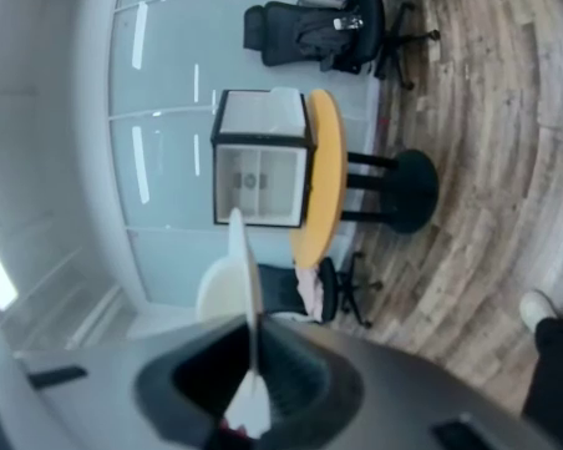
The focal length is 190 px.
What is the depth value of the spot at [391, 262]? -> Estimated at 1.25m.
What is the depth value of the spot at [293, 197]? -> Estimated at 1.06m.
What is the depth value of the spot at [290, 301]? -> Estimated at 1.64m.
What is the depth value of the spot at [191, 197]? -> Estimated at 1.46m.
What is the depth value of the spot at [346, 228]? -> Estimated at 1.71m.
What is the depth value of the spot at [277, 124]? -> Estimated at 0.75m.
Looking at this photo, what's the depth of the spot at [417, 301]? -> I'd say 0.97m.
